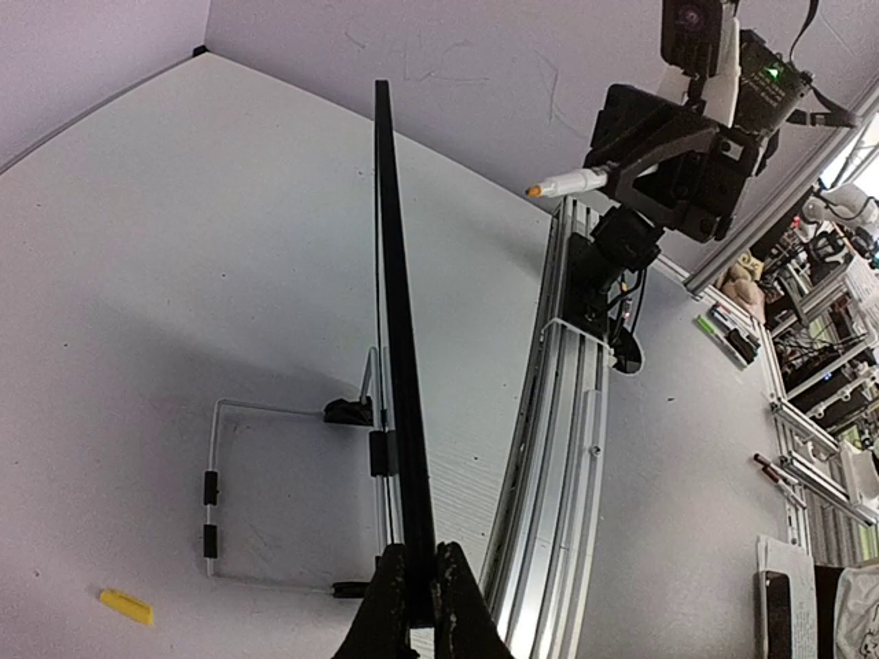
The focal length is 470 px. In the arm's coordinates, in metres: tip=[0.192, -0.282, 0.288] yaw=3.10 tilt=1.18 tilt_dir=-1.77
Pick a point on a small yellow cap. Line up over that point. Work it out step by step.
Small yellow cap: at (125, 606)
Going straight down, the gripper lands at: (292, 617)
Offset right in the picture ≈ -0.127 m
Offset up in the picture ≈ -0.019 m (as if seen from straight overhead; perspective puts the point's pixel above the landing spot)
Picture right, in the arm's axes = (cos(yaw), sin(yaw)) = (cos(3.10), sin(3.10)) = (-0.999, 0.042)
Picture up, in the arm's axes = (-sin(yaw), cos(yaw)) = (-0.042, -0.999)
Move = offset right · picture right + offset up · picture up = -0.127 · (-0.999, 0.042) + (-0.019) · (-0.042, -0.999) = (0.128, 0.014) m
New position = tip + move = (0.192, -0.282) + (0.128, 0.014) = (0.320, -0.268) m
Length of the move = √(0.128² + 0.014²) = 0.129 m
Lined up before moving (within 0.02 m)? 0.129 ≥ 0.02, so no
